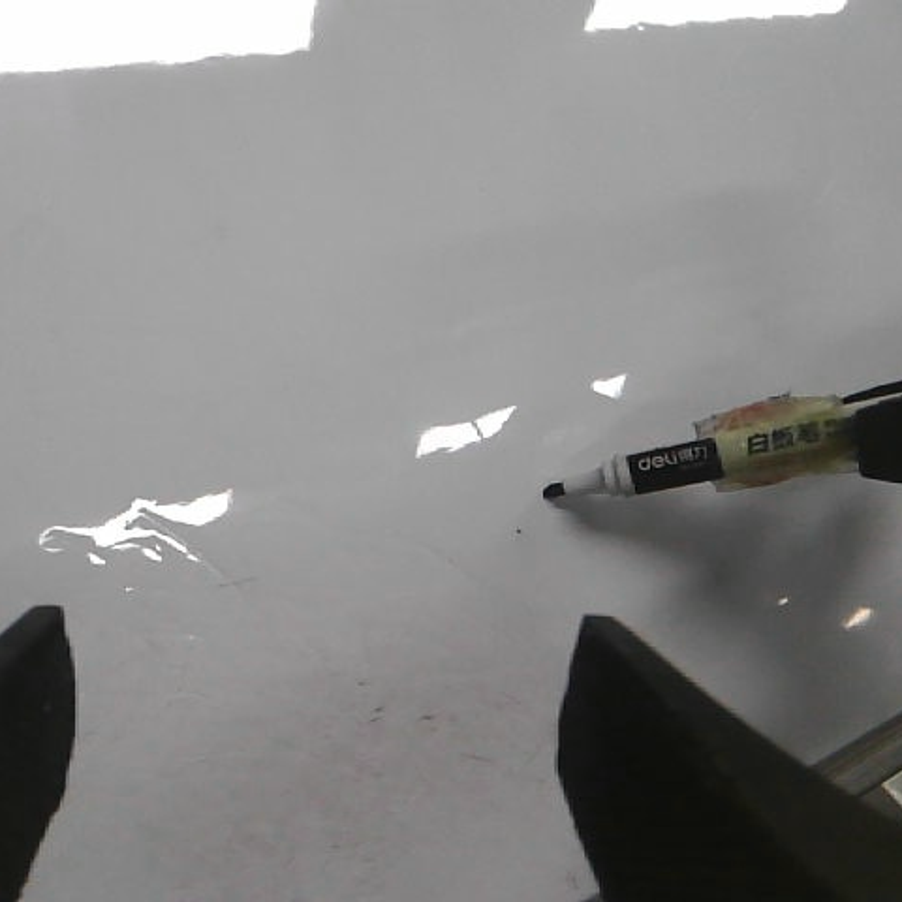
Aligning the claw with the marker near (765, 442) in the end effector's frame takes 134 millimeters to the right and 34 millimeters down.
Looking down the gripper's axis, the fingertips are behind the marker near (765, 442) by 160 millimeters.
